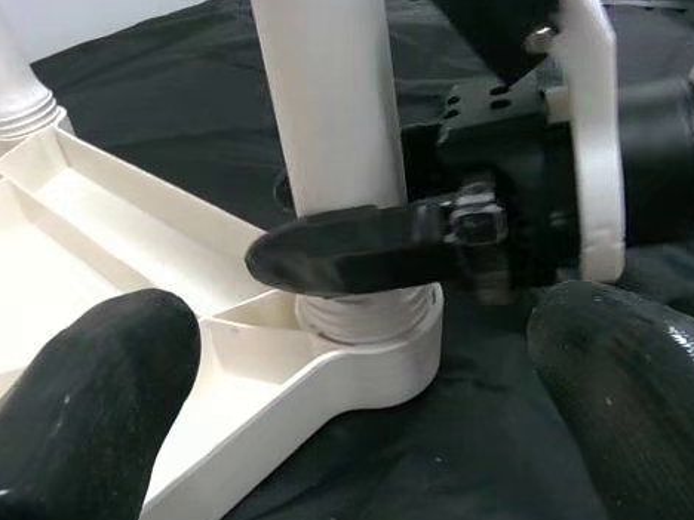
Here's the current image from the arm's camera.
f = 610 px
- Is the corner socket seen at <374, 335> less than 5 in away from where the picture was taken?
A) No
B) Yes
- A
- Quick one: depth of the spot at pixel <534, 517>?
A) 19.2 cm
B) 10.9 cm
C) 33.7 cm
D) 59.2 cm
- A
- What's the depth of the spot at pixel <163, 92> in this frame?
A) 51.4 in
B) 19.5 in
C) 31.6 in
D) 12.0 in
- B
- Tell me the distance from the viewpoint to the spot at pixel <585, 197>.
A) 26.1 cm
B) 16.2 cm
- B
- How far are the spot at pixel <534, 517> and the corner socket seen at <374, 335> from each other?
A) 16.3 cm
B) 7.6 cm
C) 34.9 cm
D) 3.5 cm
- B
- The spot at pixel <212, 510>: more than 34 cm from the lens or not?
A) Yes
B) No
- B
